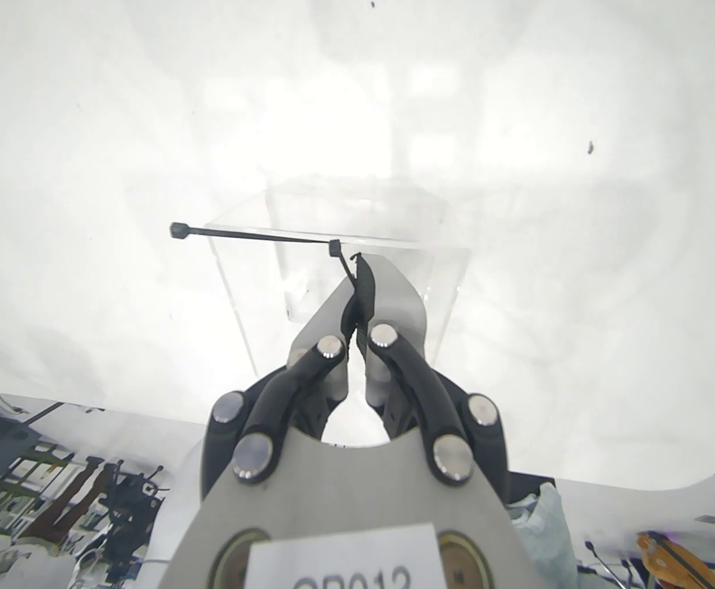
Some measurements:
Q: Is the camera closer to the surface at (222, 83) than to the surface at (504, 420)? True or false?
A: True
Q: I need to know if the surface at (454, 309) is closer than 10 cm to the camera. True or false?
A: False
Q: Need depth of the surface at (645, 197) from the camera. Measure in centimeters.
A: Looks like 9.9 cm.
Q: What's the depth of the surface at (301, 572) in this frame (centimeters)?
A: Somewhere near 4.6 cm.
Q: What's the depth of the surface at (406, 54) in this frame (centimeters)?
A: Depth: 8.3 cm.
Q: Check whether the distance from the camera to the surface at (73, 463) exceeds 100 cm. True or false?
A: True
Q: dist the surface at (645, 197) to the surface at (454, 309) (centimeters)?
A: About 9.0 cm apart.
